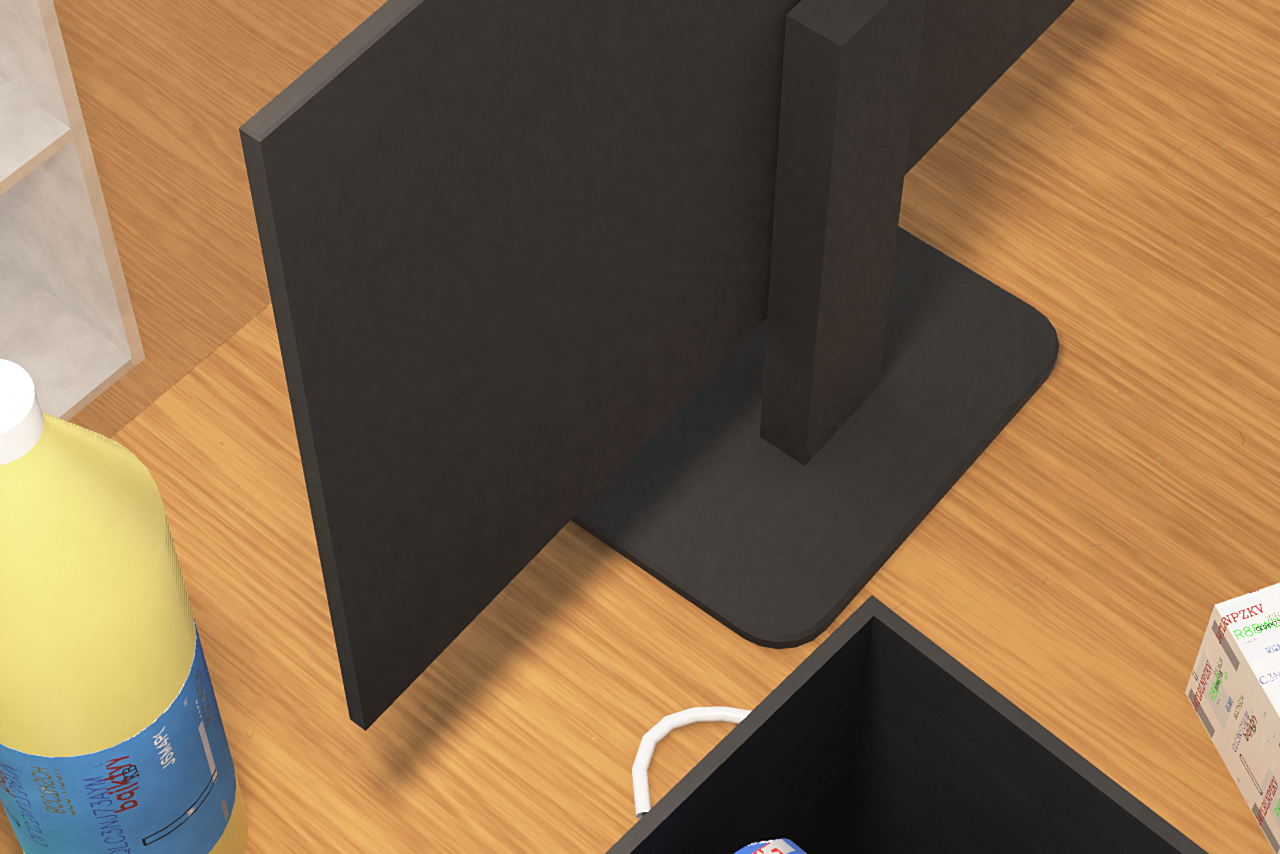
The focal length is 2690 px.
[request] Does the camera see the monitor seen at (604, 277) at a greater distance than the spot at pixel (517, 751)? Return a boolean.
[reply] false
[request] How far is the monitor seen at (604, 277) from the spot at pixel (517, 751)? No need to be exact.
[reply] around 242 mm
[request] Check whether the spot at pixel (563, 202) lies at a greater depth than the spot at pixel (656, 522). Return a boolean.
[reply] false
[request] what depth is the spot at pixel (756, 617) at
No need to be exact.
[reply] around 1142 mm
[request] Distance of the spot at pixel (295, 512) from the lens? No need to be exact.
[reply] around 1184 mm
